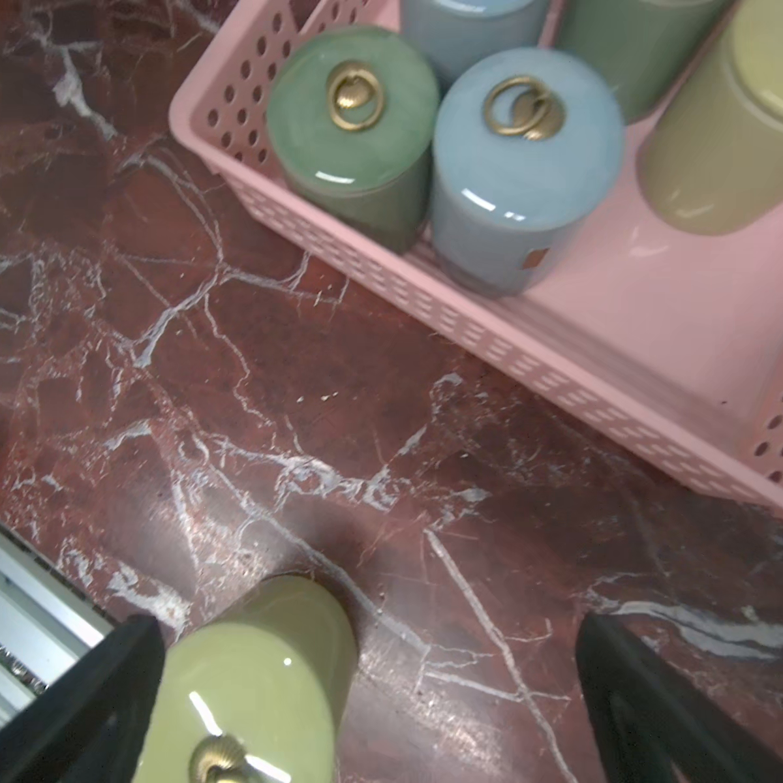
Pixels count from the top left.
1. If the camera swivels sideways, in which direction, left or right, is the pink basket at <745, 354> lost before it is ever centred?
left
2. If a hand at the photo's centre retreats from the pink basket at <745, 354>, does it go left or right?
left
